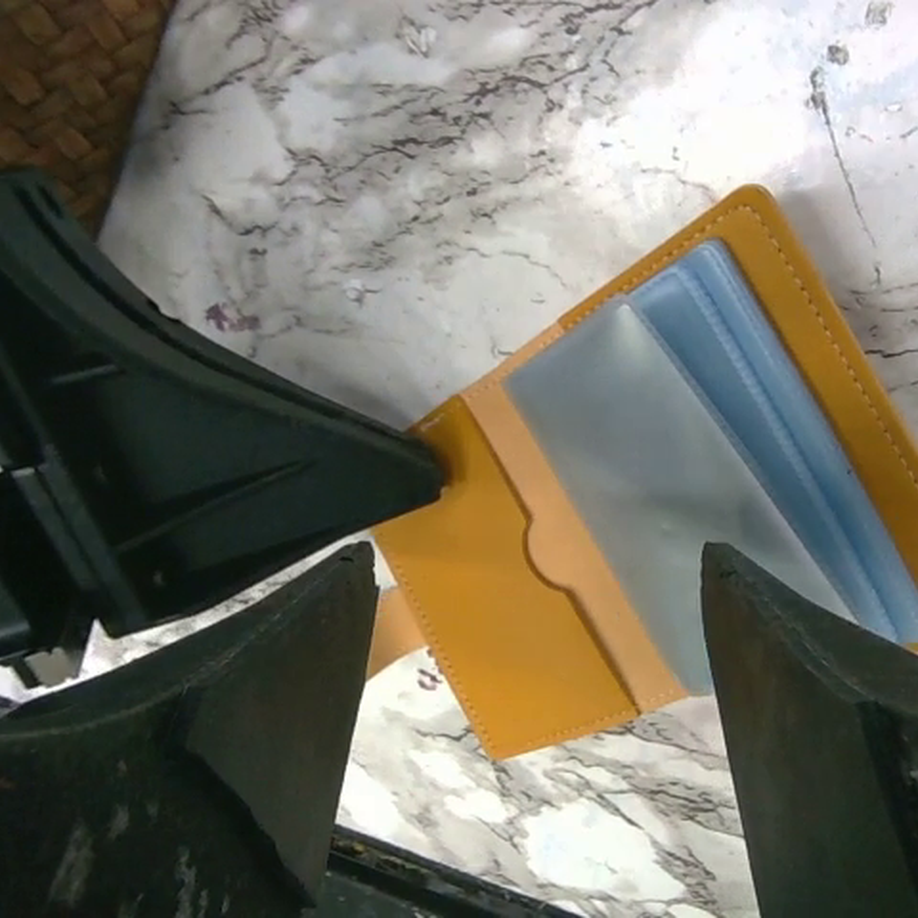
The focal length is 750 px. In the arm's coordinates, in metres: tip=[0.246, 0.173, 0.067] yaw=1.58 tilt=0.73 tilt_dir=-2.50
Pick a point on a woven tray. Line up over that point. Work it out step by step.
Woven tray: at (46, 75)
Where the gripper would land: (621, 497)
Error right in the image: about -0.154 m
Error up in the image: about 0.105 m
Image right, in the arm's axes = (cos(yaw), sin(yaw)) = (cos(1.58), sin(1.58)) = (-0.009, 1.000)
Image up, in the arm's axes = (-sin(yaw), cos(yaw)) = (-1.000, -0.009)
Move = error right * image right + error up * image up = -0.154 * (-0.009, 1.000) + 0.105 * (-1.000, -0.009) = (-0.104, -0.155) m
Goal = tip + move = (0.246, 0.173) + (-0.104, -0.155) = (0.142, 0.018) m
Distance to move = sqrt((-0.104)^2 + (-0.155)^2) = 0.187 m
Lined up before moving (within 0.02 m)? 0.187 >= 0.02, so no
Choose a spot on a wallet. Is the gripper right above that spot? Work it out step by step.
Wallet: at (700, 406)
Where the gripper would land: (621, 497)
Error right in the image: about 0.020 m
Error up in the image: about 0.026 m
Image right, in the arm's axes = (cos(yaw), sin(yaw)) = (cos(1.58), sin(1.58)) = (-0.009, 1.000)
Image up, in the arm's axes = (-sin(yaw), cos(yaw)) = (-1.000, -0.009)
Move = error right * image right + error up * image up = 0.020 * (-0.009, 1.000) + 0.026 * (-1.000, -0.009) = (-0.026, 0.020) m
Goal = tip + move = (0.246, 0.173) + (-0.026, 0.020) = (0.220, 0.193) m
Distance to move = sqrt((-0.026)^2 + 0.020^2) = 0.033 m
Lined up (within 0.02 m)? 0.033 >= 0.02, so no
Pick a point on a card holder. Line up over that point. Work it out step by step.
Card holder: at (544, 645)
Where the gripper would land: (621, 497)
Error right in the image: about -0.026 m
Error up in the image: about -0.052 m
Image right, in the arm's axes = (cos(yaw), sin(yaw)) = (cos(1.58), sin(1.58)) = (-0.009, 1.000)
Image up, in the arm's axes = (-sin(yaw), cos(yaw)) = (-1.000, -0.009)
Move = error right * image right + error up * image up = -0.026 * (-0.009, 1.000) + (-0.052) * (-1.000, -0.009) = (0.052, -0.026) m
Goal = tip + move = (0.246, 0.173) + (0.052, -0.026) = (0.298, 0.147) m
Distance to move = sqrt(0.052^2 + (-0.026)^2) = 0.058 m
Lined up before moving (within 0.02 m)? 0.058 >= 0.02, so no
